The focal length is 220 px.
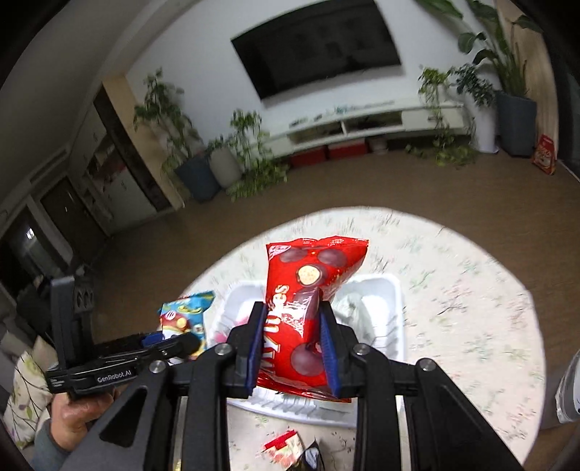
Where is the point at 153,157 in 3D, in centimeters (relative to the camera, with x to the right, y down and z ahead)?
(-162.7, -111.7, 211.3)

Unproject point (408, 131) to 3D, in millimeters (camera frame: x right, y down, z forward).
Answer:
(967, -985, 1448)

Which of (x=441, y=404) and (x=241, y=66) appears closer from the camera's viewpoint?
(x=441, y=404)

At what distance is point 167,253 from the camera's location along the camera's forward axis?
1.849 m

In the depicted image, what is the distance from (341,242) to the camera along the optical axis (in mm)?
134

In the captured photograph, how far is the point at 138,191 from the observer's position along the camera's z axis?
2.525 metres

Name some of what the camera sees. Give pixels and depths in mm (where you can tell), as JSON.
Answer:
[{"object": "red chocolate-ball bag", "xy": [308, 290], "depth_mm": 108}, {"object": "blue bag", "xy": [185, 315]}, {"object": "dark packet", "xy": [314, 457]}]

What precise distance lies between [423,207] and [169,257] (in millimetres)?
1949

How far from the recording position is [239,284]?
0.342m

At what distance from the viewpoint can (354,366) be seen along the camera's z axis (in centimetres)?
6.7

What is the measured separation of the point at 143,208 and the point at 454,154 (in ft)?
12.165

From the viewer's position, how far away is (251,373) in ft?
0.213

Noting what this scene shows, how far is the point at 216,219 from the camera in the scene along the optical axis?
191.7 cm

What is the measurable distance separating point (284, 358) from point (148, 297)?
1.804 meters

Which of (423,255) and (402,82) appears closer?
(423,255)

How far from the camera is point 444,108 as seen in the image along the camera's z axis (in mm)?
1009

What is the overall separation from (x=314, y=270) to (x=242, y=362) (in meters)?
0.062

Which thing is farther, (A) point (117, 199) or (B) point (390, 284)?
(A) point (117, 199)
